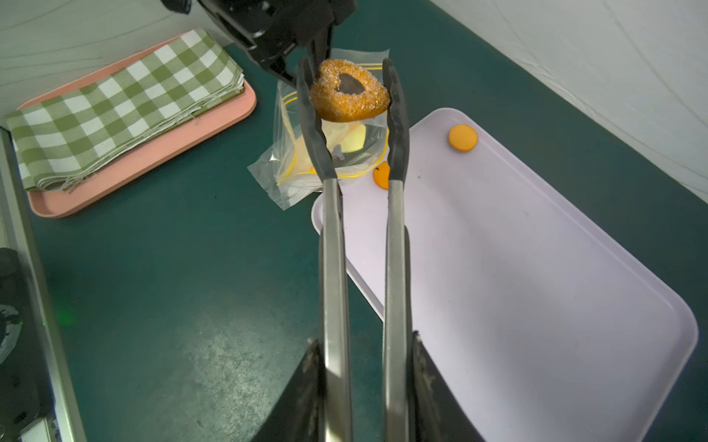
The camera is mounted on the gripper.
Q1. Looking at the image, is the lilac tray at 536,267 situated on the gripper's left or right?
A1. Hmm, right.

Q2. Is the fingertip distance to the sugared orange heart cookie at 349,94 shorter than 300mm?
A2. yes

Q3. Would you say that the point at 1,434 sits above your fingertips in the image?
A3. No.

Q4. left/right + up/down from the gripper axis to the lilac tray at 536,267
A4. Move the gripper 20.8cm to the right and 10.1cm down.

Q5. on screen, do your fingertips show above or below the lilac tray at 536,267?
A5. The fingertips appear below the lilac tray at 536,267 in the camera image.

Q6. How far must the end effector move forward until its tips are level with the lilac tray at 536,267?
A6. That'd be 18.3cm.

